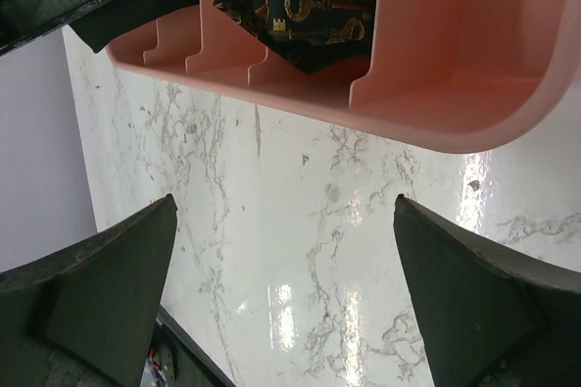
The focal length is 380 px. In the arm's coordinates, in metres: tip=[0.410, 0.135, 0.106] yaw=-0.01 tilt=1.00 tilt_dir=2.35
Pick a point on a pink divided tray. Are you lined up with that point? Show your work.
Pink divided tray: at (490, 13)
Spot straight below the gripper: (411, 164)
Gap right in the image ≈ 0.036 m
Gap up in the image ≈ 0.075 m
Image right, in the arm's axes = (cos(yaw), sin(yaw)) = (cos(-0.01), sin(-0.01)) = (1.000, -0.010)
Image up, in the arm's axes = (-sin(yaw), cos(yaw)) = (0.010, 1.000)
Move = gap right × image right + gap up × image up = 0.036 × (1.000, -0.010) + 0.075 × (0.010, 1.000) = (0.037, 0.075) m
Target = tip + move = (0.410, 0.135) + (0.037, 0.075) = (0.447, 0.210) m
Length of the move = √(0.037² + 0.075²) = 0.084 m
Lined up (within 0.02 m)? 0.084 ≥ 0.02, so no
